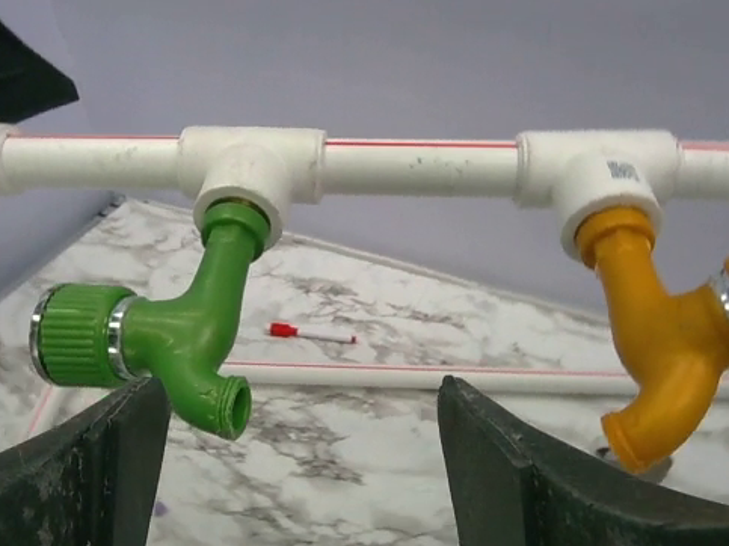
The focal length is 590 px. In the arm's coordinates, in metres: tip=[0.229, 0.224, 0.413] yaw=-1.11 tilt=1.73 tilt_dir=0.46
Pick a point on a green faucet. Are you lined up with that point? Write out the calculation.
Green faucet: at (101, 337)
Going straight down, the gripper lands: below the picture
Offset right in the picture ≈ -0.068 m
Offset up in the picture ≈ 0.043 m
Picture right, in the arm's axes = (cos(yaw), sin(yaw)) = (cos(-1.11), sin(-1.11)) = (0.445, -0.896)
Picture up, in the arm's axes = (-sin(yaw), cos(yaw)) = (0.896, 0.445)
Move = offset right · picture right + offset up · picture up = -0.068 · (0.445, -0.896) + 0.043 · (0.896, 0.445) = (0.008, 0.080) m
Goal = tip + move = (0.229, 0.224) + (0.008, 0.080) = (0.237, 0.304) m
Length of the move = √(0.008² + 0.080²) = 0.080 m
Lined up (within 0.02 m)? 0.080 ≥ 0.02, so no
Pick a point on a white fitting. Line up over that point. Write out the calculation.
White fitting: at (595, 183)
Going straight down, the gripper lands: below the picture
Offset right in the picture ≈ 0.111 m
Offset up in the picture ≈ 0.104 m
Picture right, in the arm's axes = (cos(yaw), sin(yaw)) = (cos(-1.11), sin(-1.11)) = (0.445, -0.896)
Picture up, in the arm's axes = (-sin(yaw), cos(yaw)) = (0.896, 0.445)
Move = offset right · picture right + offset up · picture up = 0.111 · (0.445, -0.896) + 0.104 · (0.896, 0.445) = (0.143, -0.053) m
Goal = tip + move = (0.229, 0.224) + (0.143, -0.053) = (0.372, 0.171) m
Length of the move = √(0.143² + (-0.053)²) = 0.153 m
Lined up to begin with (within 0.02 m)? 0.153 ≥ 0.02, so no
